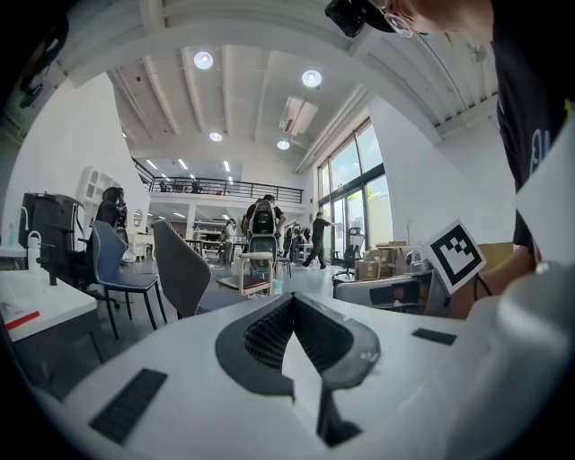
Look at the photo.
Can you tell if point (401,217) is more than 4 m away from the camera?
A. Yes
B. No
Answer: B.
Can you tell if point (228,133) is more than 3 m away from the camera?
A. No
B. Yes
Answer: B.
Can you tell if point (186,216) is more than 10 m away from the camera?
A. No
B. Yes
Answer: A.
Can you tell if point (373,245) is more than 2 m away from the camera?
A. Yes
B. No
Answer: A.
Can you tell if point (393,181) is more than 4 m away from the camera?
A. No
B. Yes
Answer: A.
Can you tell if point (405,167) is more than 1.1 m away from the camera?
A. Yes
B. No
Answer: A.
